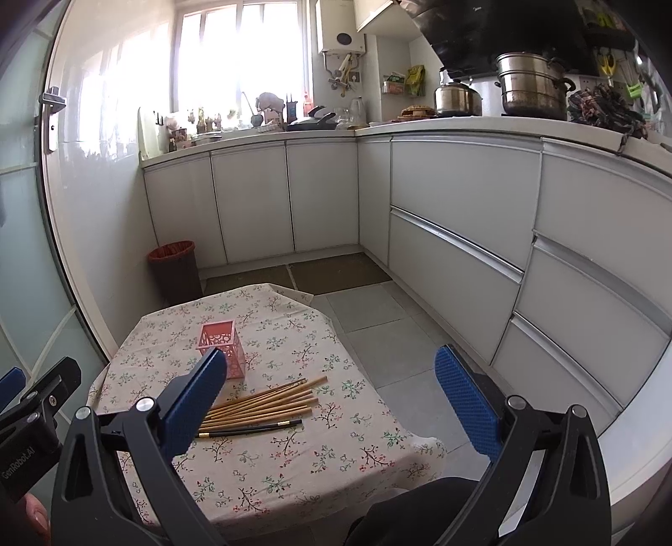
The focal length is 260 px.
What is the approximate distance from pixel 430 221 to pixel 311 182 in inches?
29.55

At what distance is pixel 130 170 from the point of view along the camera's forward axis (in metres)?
0.89

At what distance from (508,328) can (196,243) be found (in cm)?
148.9

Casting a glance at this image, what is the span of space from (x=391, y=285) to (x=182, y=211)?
46.94 inches

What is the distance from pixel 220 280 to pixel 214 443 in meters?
1.20

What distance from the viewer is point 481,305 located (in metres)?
0.69

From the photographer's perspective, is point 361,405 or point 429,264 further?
point 429,264

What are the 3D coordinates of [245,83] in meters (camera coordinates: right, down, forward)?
(-0.652, -1.473, 1.480)

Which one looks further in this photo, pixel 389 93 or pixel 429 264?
pixel 389 93

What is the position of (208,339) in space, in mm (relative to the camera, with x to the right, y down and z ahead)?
(-260, 130, 492)

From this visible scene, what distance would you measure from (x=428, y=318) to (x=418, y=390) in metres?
0.39

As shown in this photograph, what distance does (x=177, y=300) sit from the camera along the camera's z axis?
115.3 cm

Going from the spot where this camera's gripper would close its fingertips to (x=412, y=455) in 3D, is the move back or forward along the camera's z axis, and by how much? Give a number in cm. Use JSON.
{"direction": "forward", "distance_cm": 19.8}

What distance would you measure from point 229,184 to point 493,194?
1.21 meters

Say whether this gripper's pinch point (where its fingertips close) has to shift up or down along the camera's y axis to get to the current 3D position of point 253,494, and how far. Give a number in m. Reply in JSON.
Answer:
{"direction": "down", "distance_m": 0.283}

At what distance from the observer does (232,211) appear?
1.30 meters

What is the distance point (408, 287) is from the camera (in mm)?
1200

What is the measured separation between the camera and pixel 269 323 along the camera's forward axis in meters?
0.65

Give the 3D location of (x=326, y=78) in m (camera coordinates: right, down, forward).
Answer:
(-0.042, -1.501, 1.527)

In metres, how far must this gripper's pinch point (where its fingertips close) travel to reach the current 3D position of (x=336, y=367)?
0.41

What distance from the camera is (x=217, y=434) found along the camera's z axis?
0.36 meters

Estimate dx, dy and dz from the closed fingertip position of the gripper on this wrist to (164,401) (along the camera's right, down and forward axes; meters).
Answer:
(-0.059, 0.006, -0.060)

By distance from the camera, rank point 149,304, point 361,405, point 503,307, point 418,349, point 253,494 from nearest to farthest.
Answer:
point 253,494 < point 361,405 < point 503,307 < point 418,349 < point 149,304

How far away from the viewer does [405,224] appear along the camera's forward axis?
1052mm

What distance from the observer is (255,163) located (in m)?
1.23

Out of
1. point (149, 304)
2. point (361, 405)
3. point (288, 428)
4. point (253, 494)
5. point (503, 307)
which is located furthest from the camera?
point (149, 304)
